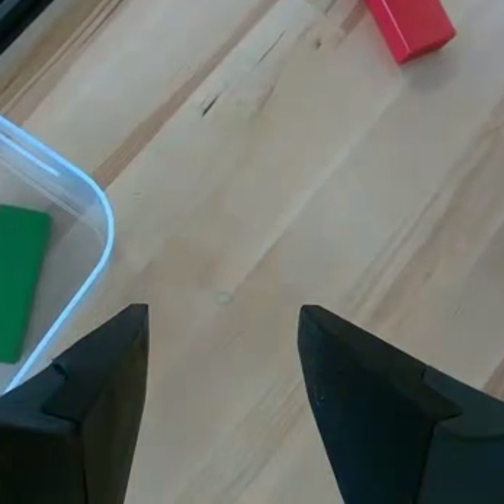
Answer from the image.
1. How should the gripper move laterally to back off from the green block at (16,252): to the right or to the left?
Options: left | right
right
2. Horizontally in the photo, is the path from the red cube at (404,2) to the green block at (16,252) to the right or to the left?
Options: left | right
left
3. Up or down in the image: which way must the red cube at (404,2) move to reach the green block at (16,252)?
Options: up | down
down
